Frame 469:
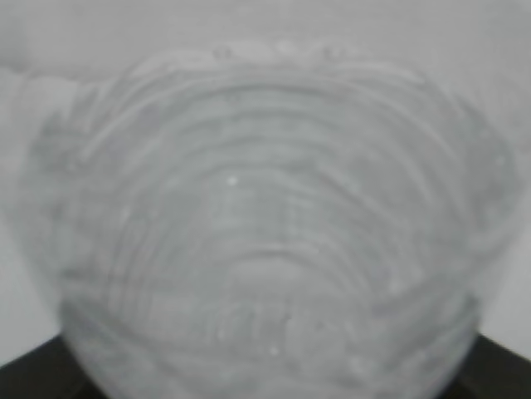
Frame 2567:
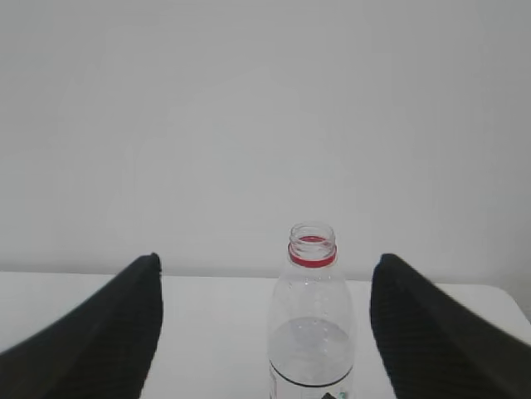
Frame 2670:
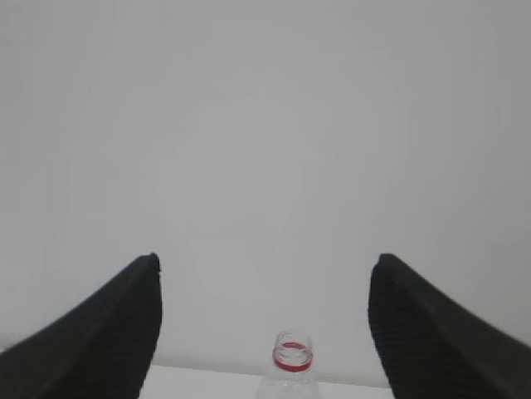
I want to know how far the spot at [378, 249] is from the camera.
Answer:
Roughly 56.1 centimetres
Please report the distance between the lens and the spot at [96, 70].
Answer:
Roughly 52.2 centimetres
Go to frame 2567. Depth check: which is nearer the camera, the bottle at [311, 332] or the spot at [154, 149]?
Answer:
The bottle at [311, 332]
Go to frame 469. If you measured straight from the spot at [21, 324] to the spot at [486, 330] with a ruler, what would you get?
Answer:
Roughly 27.8 centimetres
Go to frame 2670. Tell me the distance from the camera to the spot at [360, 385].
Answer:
Roughly 59.7 centimetres
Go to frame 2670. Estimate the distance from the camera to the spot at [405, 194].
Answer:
Roughly 53.8 centimetres
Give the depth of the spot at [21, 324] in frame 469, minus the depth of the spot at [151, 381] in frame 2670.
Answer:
-33.1 centimetres
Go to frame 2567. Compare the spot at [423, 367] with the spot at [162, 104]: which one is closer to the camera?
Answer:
The spot at [423, 367]
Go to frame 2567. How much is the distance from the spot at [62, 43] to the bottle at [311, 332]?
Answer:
Roughly 41.9 centimetres
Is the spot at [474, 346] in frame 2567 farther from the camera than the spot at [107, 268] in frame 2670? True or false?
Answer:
False
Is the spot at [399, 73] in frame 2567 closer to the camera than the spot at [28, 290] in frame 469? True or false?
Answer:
False
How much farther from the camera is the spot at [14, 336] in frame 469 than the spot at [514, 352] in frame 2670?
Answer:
17.2 centimetres
